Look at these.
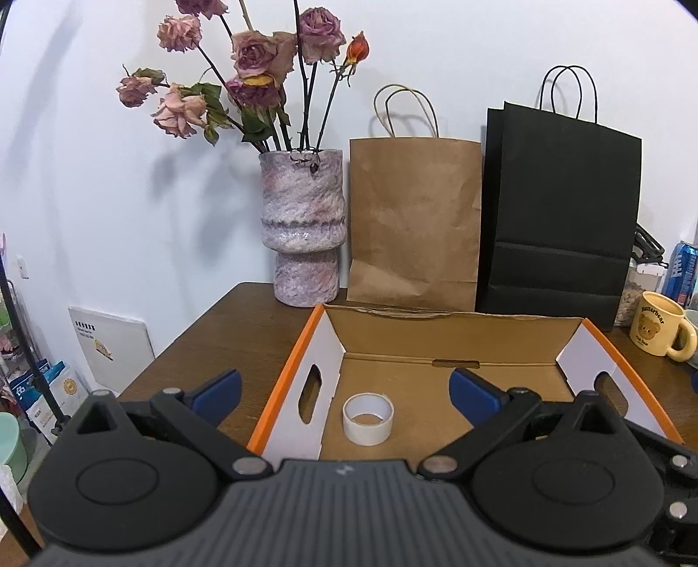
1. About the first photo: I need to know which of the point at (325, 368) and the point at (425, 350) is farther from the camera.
The point at (425, 350)
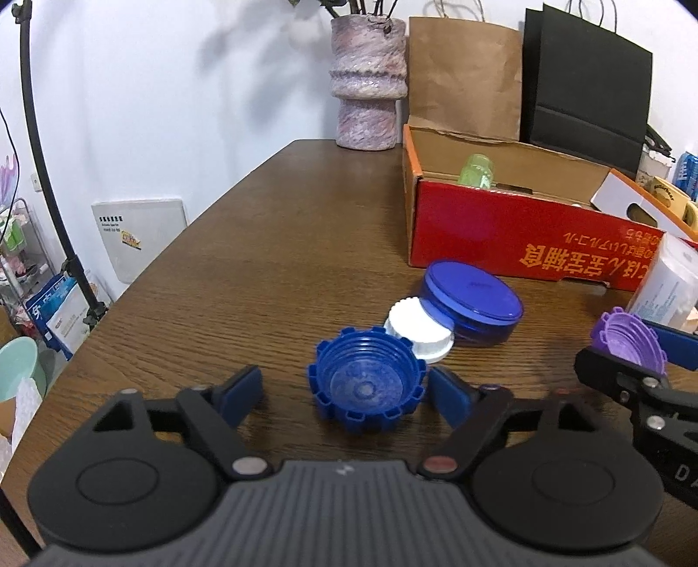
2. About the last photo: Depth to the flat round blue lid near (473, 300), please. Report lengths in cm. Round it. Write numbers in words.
Seventeen centimetres
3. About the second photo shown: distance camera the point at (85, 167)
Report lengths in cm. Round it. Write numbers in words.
Seventy-three centimetres
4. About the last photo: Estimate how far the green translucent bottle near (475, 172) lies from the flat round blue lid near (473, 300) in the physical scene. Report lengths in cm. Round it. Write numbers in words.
Fifteen centimetres
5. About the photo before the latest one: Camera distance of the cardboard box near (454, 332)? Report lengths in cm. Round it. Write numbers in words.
Thirty-five centimetres
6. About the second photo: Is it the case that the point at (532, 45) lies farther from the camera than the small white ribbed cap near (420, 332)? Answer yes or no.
Yes
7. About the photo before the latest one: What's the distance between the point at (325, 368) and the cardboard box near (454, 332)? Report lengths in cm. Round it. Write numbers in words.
Fifteen centimetres
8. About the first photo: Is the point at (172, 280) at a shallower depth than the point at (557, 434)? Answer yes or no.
No
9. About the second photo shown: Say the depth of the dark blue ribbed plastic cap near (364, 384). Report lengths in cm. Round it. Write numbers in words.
Fifteen centimetres
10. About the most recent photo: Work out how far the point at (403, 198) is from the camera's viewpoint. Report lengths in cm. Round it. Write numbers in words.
Thirty-five centimetres
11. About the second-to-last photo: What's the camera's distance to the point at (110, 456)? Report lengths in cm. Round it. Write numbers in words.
Five centimetres
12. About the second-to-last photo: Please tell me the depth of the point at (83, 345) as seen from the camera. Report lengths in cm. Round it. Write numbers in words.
Eighty-six centimetres
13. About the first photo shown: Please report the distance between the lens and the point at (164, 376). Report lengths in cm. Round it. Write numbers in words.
Thirty-four centimetres
